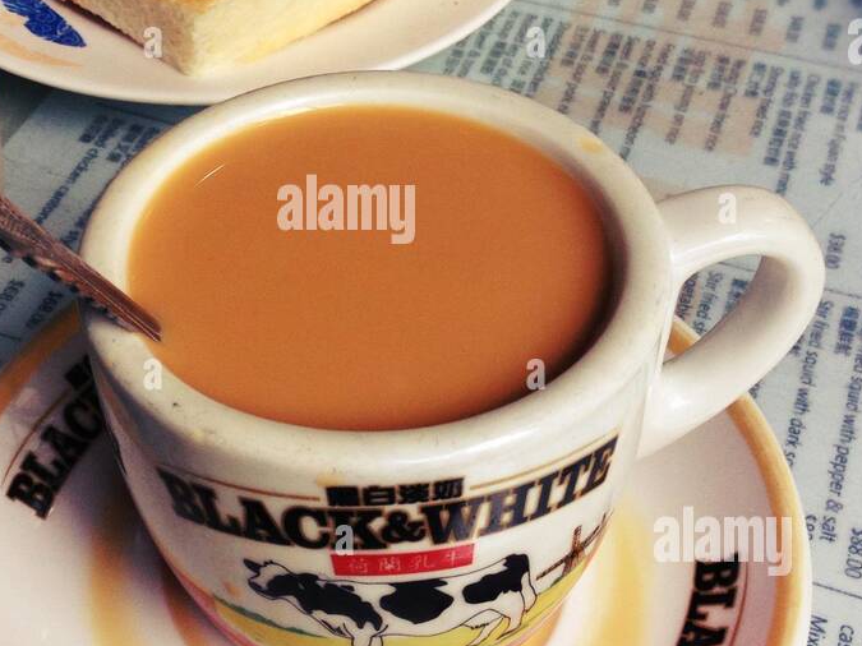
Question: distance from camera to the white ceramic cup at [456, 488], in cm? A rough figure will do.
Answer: 29 cm

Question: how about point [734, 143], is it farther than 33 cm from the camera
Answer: Yes

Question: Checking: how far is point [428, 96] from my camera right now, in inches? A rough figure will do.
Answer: 14 in

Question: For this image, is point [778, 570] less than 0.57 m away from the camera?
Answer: Yes

